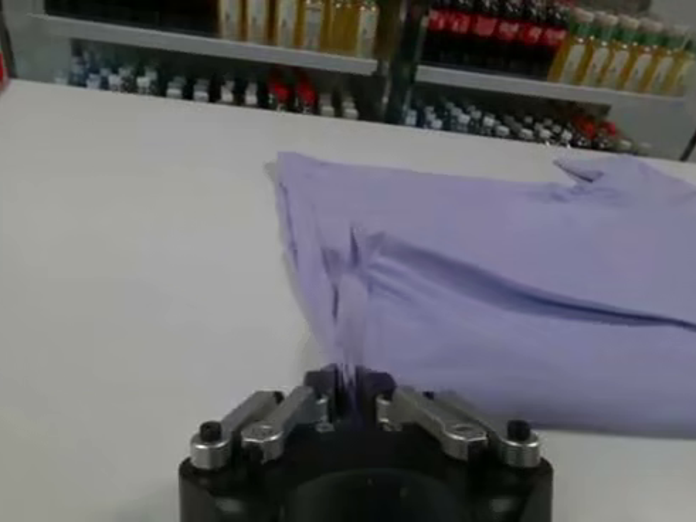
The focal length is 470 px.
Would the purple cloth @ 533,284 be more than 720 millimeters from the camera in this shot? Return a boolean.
False
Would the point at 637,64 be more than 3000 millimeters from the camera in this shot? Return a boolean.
False
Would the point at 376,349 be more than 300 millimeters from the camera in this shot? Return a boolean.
False
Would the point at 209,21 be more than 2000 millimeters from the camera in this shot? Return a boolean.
False
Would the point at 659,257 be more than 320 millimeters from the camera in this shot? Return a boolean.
True
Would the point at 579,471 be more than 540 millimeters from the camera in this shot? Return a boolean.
False
